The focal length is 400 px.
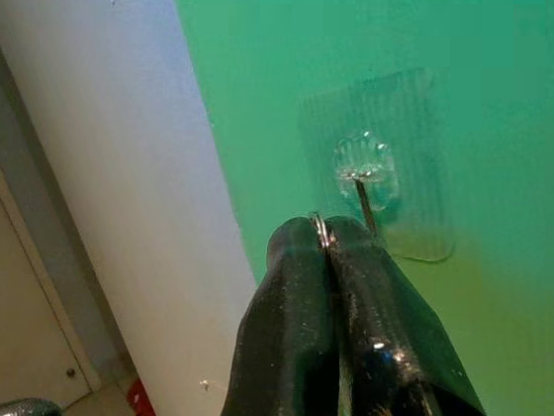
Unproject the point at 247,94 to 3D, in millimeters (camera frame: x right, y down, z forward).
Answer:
(-12, -47, 168)

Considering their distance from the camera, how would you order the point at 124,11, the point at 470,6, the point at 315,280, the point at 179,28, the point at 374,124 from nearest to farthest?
the point at 315,280, the point at 470,6, the point at 374,124, the point at 179,28, the point at 124,11

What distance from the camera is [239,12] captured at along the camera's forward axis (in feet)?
0.500

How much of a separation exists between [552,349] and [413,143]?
0.068 meters

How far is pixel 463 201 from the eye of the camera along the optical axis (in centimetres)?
11.0

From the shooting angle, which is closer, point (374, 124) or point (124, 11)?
point (374, 124)

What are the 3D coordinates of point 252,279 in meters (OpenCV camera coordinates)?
(-0.014, 0.042, 0.234)

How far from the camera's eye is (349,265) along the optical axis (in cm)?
7.4

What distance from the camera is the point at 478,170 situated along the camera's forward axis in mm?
104

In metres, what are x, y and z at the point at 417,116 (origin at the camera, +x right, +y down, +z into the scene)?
(0.040, -0.026, 0.111)

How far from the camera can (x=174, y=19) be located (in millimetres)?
198

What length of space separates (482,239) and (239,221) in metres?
0.135

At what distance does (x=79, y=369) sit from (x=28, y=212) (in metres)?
0.409

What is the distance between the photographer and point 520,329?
0.111 meters

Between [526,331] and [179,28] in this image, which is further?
[179,28]

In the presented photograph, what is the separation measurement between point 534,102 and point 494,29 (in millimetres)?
19

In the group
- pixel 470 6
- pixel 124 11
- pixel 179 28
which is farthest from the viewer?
pixel 124 11

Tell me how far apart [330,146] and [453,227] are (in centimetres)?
4.9

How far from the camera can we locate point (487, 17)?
0.089 m

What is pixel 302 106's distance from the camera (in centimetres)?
14.4

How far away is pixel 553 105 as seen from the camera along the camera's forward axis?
8.6 cm

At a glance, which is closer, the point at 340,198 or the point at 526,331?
the point at 526,331
